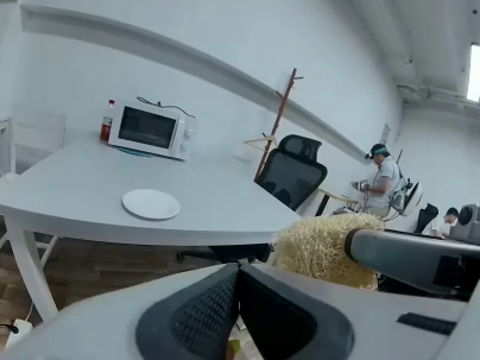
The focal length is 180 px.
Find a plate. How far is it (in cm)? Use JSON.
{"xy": [150, 203], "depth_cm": 44.2}
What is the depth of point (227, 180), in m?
0.929
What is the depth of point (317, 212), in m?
2.287
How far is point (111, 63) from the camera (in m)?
0.932
